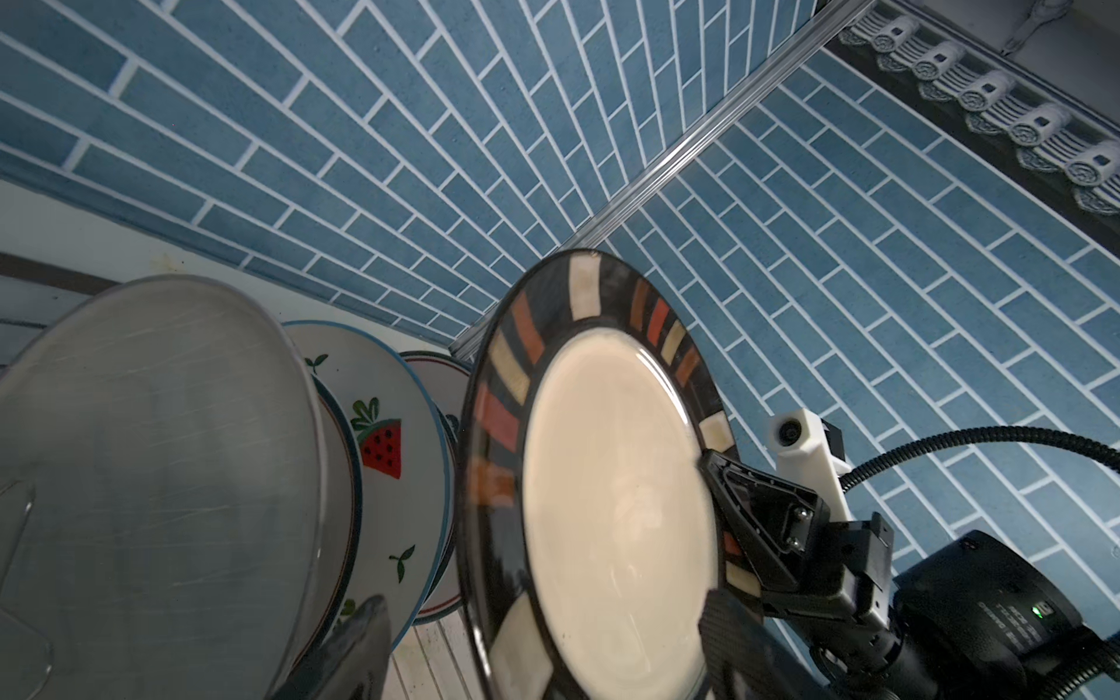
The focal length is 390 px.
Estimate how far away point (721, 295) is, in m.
0.674
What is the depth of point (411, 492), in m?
0.223
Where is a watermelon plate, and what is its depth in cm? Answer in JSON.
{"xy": [387, 437], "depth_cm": 23.5}
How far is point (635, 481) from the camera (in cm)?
19.4
